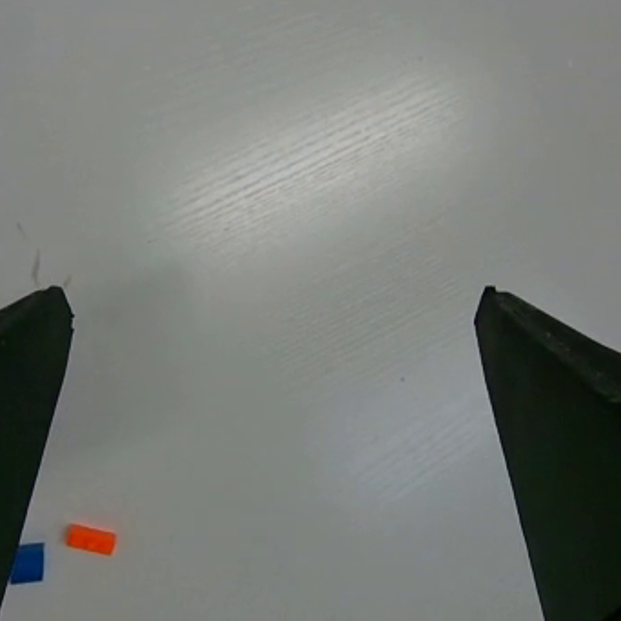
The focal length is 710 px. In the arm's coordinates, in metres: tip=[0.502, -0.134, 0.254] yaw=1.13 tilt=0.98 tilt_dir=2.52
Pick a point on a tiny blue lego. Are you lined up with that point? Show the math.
Tiny blue lego: at (31, 556)
Spot straight below the gripper: (172, 289)
Gap right in the image ≈ -0.069 m
Gap up in the image ≈ -0.132 m
Image right, in the arm's axes = (cos(yaw), sin(yaw)) = (cos(1.13), sin(1.13)) = (0.427, 0.904)
Image up, in the arm's axes = (-sin(yaw), cos(yaw)) = (-0.904, 0.427)
Move = gap right × image right + gap up × image up = -0.069 × (0.427, 0.904) + (-0.132) × (-0.904, 0.427) = (0.090, -0.119) m
Goal = tip + move = (0.502, -0.134) + (0.090, -0.119) = (0.592, -0.253) m
Length of the move = √(0.090² + (-0.119)²) = 0.149 m
Lined up (within 0.02 m)? 0.149 ≥ 0.02, so no
